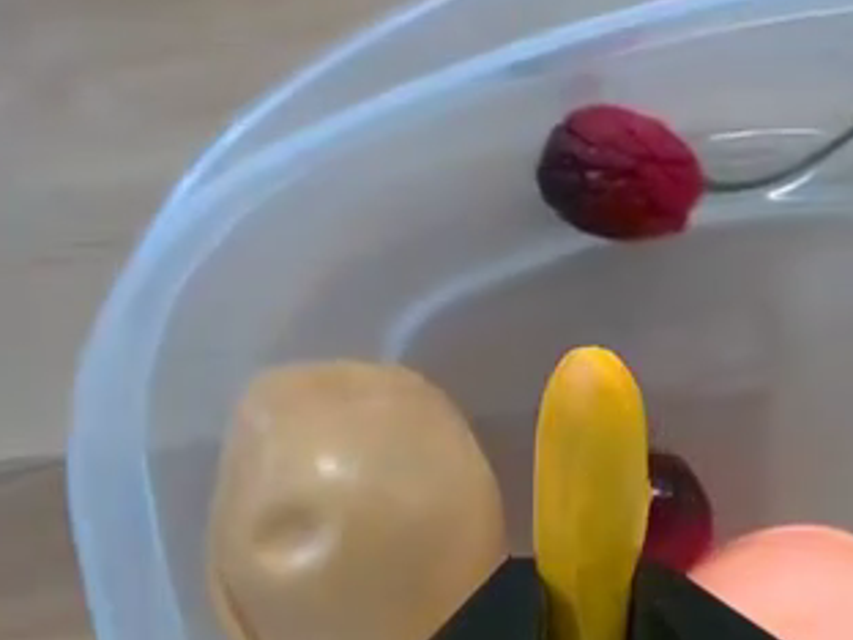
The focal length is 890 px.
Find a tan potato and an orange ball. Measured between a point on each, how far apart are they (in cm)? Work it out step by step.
Tan potato: at (356, 521), depth ≈ 11.4 cm
Orange ball: at (813, 581), depth ≈ 13.0 cm
Gap across the image ≈ 6.5 cm
Depth gap = 13.0 − 11.4 = 1.6 cm
Total distance = √(gap across the image² + depth gap²) = √(6.5² + 1.6²) = 6.7 cm
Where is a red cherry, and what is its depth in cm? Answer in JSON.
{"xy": [679, 521], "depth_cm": 14.1}
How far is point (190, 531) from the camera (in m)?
0.157
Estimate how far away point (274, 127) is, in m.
0.136
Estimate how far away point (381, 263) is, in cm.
14.3
